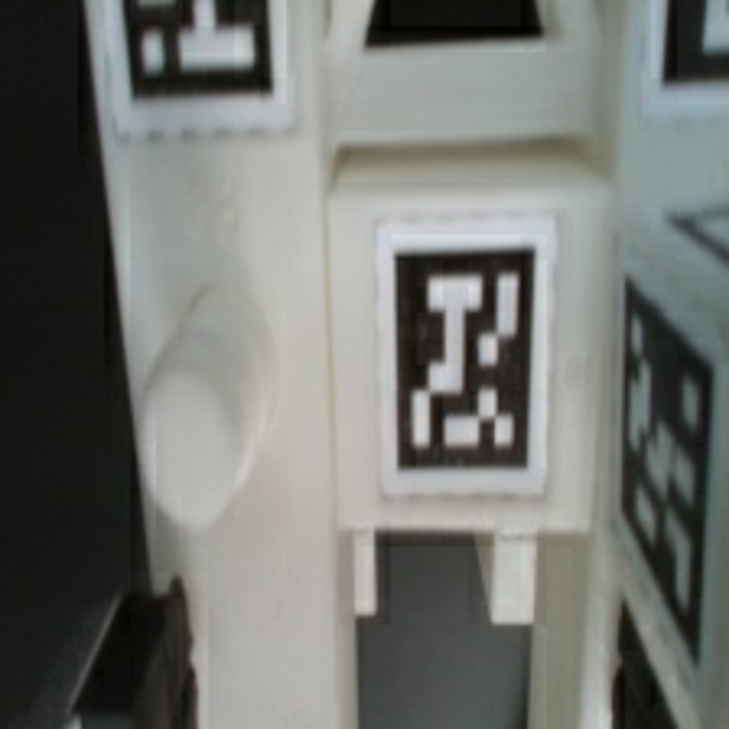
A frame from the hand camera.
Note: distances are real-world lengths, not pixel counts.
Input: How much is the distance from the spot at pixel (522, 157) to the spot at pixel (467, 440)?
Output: Approx. 1.1 inches.
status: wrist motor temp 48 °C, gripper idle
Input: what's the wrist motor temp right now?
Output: The wrist motor is at 48 °C.
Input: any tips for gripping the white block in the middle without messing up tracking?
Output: Grip it by its plain sides and keep the fingers off the printed face so the pattern stays clean and visible.
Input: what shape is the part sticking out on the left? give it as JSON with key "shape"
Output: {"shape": "rounded cylinder"}
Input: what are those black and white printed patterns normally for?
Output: Letting a camera identify and locate things
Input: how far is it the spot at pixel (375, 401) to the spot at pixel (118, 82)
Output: Approx. 1.9 inches.
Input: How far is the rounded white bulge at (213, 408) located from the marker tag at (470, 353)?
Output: Approx. 1.5 inches.
